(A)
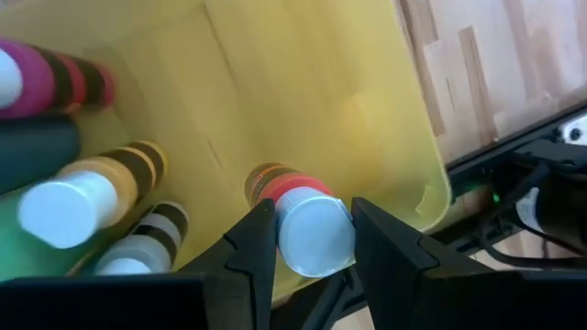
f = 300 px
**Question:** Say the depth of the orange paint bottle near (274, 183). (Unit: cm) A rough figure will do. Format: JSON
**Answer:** {"value_cm": 12}

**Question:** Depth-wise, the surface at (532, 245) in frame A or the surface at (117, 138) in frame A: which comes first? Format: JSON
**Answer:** {"value": "surface at (117, 138) in frame A"}

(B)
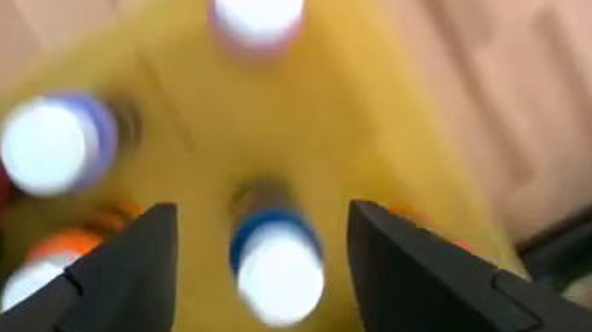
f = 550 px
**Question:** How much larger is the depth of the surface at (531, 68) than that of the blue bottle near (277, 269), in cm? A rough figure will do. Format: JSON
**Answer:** {"value_cm": 10}

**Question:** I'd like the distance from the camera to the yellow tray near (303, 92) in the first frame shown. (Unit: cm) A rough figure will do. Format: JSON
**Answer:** {"value_cm": 22}

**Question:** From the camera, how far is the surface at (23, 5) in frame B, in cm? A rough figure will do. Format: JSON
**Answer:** {"value_cm": 25}

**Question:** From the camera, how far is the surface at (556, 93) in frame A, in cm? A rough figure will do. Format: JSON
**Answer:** {"value_cm": 25}

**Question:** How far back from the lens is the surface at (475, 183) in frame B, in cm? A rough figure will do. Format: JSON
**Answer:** {"value_cm": 29}

